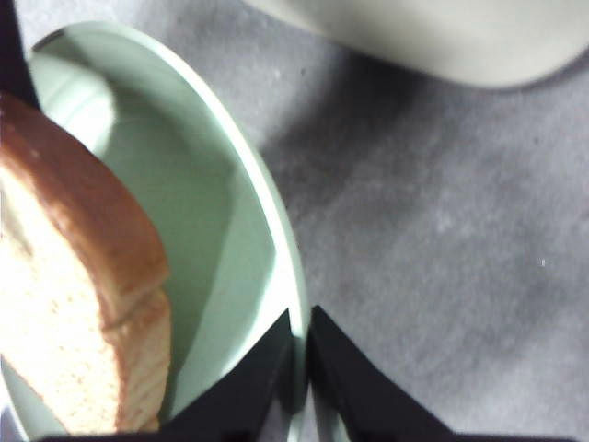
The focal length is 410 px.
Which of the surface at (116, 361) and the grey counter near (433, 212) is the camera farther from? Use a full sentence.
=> Depth comparison of the surface at (116, 361) and the grey counter near (433, 212): the farther is the grey counter near (433, 212).
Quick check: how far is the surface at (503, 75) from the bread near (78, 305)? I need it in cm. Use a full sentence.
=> The real-world distance between the surface at (503, 75) and the bread near (78, 305) is approximately 20.0 centimeters.
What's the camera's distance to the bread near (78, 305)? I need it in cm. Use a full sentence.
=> The bread near (78, 305) sits 12.7 centimeters from the camera.
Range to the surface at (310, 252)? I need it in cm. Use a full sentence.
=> The camera sees the surface at (310, 252) at a depth of 25.6 centimeters.
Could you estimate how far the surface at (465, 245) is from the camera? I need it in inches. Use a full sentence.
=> The range from the camera to the surface at (465, 245) is 8.6 inches.
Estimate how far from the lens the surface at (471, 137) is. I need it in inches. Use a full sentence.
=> Seen from the camera, the surface at (471, 137) lies at a depth of 8.9 inches.
